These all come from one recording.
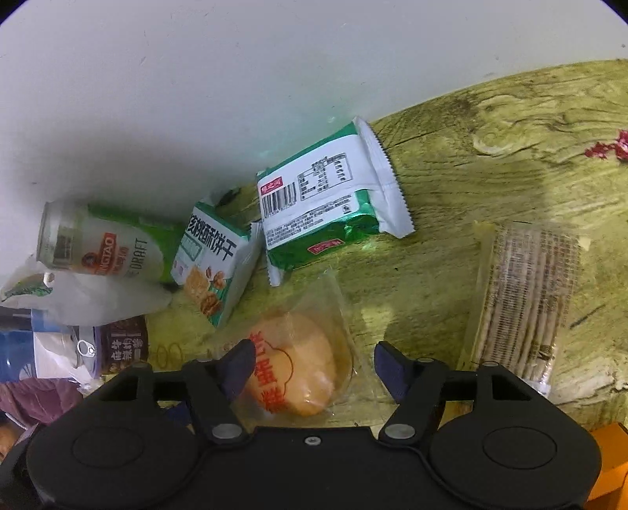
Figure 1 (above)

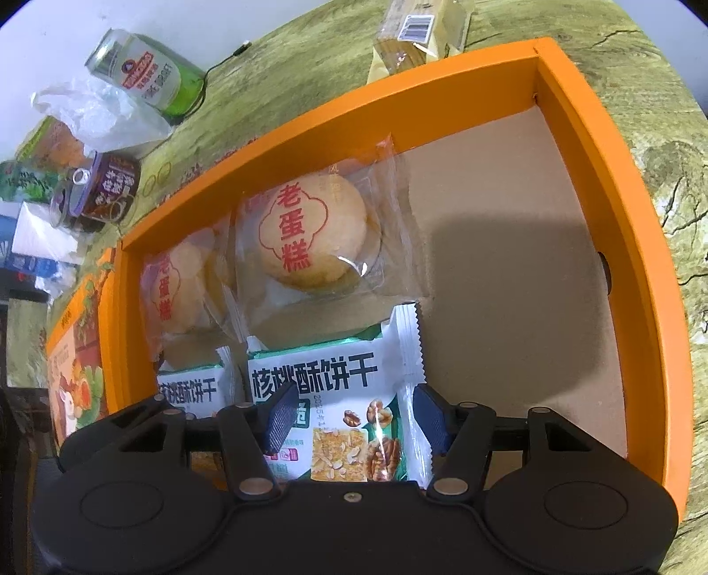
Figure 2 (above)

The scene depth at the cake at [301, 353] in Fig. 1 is 16.2 cm.
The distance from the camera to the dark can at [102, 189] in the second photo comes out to 31.4 cm.
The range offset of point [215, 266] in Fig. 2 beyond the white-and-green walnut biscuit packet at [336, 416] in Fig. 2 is 6.9 cm.
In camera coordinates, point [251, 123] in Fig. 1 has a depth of 17.7 cm.
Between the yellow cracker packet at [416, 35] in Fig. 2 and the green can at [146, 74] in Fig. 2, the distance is 30.3 cm.
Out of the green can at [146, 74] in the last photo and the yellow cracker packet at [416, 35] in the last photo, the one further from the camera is the green can.
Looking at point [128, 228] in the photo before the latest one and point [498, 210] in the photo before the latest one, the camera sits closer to point [498, 210] in the photo before the latest one.
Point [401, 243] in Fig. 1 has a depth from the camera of 17.6 cm.
